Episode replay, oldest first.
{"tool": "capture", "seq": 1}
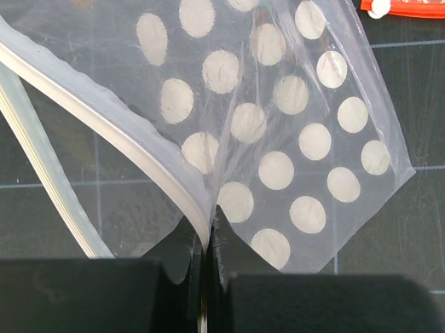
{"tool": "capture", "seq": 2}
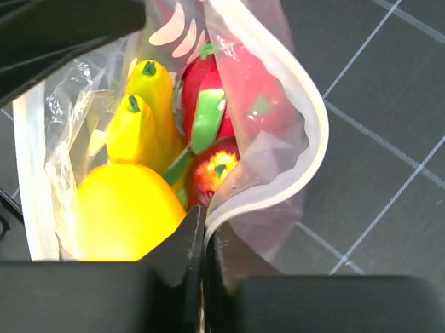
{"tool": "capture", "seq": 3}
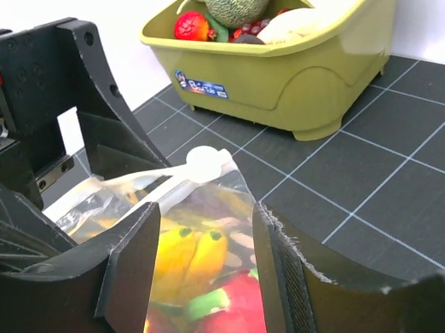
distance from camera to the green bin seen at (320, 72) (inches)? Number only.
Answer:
16.0
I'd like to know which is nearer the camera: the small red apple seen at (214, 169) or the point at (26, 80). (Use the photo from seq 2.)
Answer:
point at (26, 80)
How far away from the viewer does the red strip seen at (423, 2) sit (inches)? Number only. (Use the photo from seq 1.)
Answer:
11.3
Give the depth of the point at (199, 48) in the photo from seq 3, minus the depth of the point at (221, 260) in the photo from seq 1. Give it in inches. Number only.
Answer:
15.0
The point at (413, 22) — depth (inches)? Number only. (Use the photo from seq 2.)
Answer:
12.4
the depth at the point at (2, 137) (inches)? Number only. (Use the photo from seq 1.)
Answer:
12.1
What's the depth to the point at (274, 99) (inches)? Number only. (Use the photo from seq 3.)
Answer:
17.8
